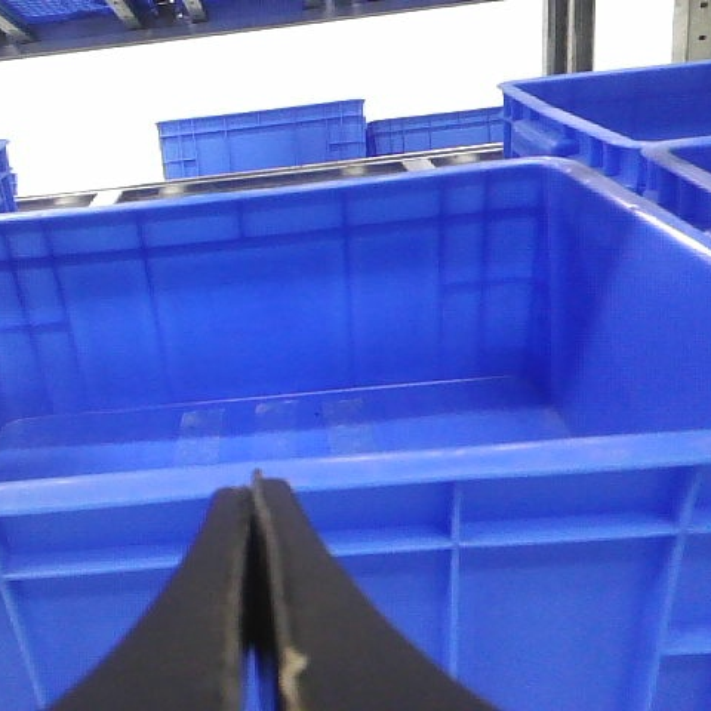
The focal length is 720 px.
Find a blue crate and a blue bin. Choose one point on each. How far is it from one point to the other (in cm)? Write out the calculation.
Blue crate: pixel (320, 132), depth: about 142.2 cm
Blue bin: pixel (468, 354), depth: about 52.2 cm
Gap across the image: about 41.6 cm
Depth gap = 142.2 - 52.2 = 90.0 cm
Straight-line distance = sqrt(gap across the image^2 + depth gap^2) = sqrt(41.6^2 + 90.0^2) = 99.1 cm
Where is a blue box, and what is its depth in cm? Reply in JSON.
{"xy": [682, 166], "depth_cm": 42.4}
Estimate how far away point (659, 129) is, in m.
0.754
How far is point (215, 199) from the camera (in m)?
0.480
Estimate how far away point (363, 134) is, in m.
1.420
